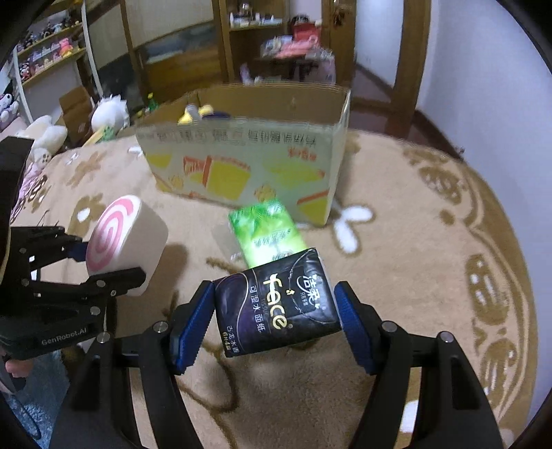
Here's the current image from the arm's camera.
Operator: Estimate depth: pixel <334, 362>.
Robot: 5.5 in
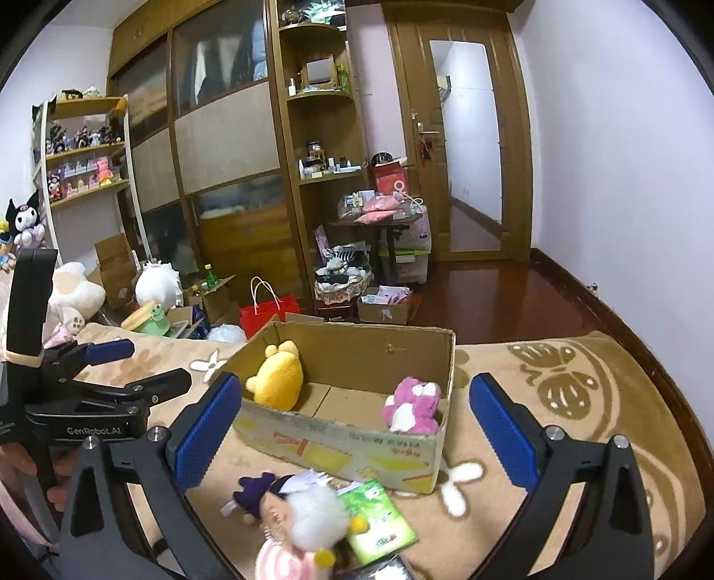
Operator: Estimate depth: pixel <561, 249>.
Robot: 55.1 in
